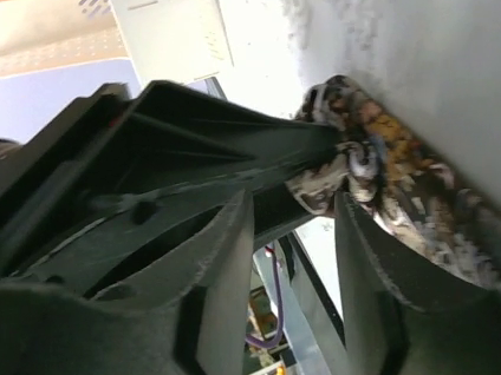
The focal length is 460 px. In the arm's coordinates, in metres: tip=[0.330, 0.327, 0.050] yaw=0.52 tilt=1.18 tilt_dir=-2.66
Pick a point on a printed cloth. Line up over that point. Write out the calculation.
Printed cloth: at (422, 201)
Going straight down, the gripper lands at: (294, 201)
Error right in the image ≈ 0.021 m
Error up in the image ≈ 0.008 m
Image right, in the arm's axes = (cos(yaw), sin(yaw)) = (cos(0.52), sin(0.52)) = (0.868, 0.497)
Image up, in the arm's axes = (-sin(yaw), cos(yaw)) = (-0.497, 0.868)
Move = error right · image right + error up · image up = 0.021 · (0.868, 0.497) + 0.008 · (-0.497, 0.868) = (0.014, 0.017) m
Target = tip + move = (0.330, 0.327) + (0.014, 0.017) = (0.344, 0.344) m
Distance to move = √(0.014² + 0.017²) = 0.022 m
Lined up before the move (within 0.02 m)? 0.022 ≥ 0.02, so no
